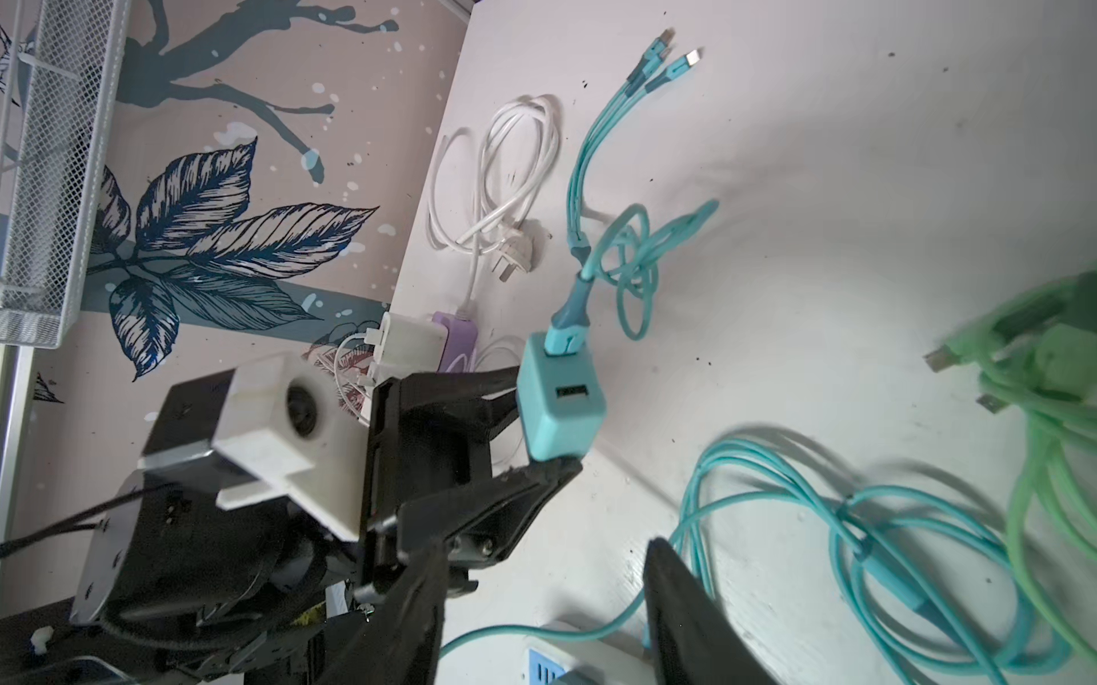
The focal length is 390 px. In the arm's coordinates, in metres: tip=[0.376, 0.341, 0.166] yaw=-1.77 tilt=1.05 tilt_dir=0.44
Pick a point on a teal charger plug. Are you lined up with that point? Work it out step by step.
Teal charger plug: pixel (561, 401)
Where the gripper would land if lowered vertically: (757, 507)
Gap right in the image ≈ -0.023 m
Gap up in the image ≈ 0.041 m
Image right, in the arm's axes = (cos(yaw), sin(yaw)) = (cos(-1.77), sin(-1.77)) = (-0.198, -0.980)
Image up, in the arm's axes = (-sin(yaw), cos(yaw)) = (0.980, -0.198)
Move = gap right × image right + gap up × image up = -0.023 × (-0.198, -0.980) + 0.041 × (0.980, -0.198) = (0.045, 0.014) m
Target = tip + move = (0.376, 0.341) + (0.045, 0.014) = (0.421, 0.355) m
Distance to move = √(0.045² + 0.014²) = 0.047 m
Lined up (within 0.02 m)? 0.047 ≥ 0.02, so no
